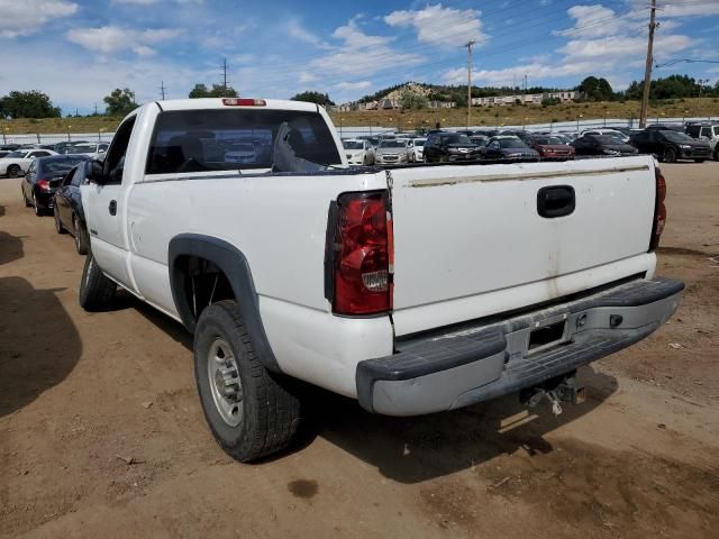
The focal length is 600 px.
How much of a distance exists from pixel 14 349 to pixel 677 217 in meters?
11.6

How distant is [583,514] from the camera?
280 cm

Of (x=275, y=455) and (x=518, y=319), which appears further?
(x=275, y=455)

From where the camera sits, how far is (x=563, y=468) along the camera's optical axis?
3.19 m

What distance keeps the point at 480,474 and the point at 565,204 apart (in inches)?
57.7

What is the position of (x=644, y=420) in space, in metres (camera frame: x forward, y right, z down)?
(3.73, 1.77, 0.94)

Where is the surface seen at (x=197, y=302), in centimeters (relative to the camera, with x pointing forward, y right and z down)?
(386, -105, 21)

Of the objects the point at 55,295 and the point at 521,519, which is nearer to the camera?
the point at 521,519

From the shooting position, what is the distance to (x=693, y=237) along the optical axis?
958 centimetres

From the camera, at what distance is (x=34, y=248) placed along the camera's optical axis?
33.8 ft

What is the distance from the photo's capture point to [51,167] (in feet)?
49.7

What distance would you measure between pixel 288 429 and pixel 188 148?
8.14 feet

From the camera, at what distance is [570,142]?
110 feet

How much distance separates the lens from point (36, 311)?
6363mm

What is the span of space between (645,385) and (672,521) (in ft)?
5.48

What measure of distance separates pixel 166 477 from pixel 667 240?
28.4 ft

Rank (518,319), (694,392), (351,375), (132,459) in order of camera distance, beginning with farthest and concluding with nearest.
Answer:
(694,392)
(132,459)
(518,319)
(351,375)

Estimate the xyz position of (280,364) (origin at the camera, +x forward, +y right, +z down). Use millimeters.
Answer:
(2734, -362, 434)

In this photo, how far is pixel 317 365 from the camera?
8.21ft

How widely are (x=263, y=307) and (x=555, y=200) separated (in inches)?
58.3

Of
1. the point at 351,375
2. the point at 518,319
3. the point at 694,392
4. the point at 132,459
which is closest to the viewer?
the point at 351,375

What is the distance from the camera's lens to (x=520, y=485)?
3.05 metres
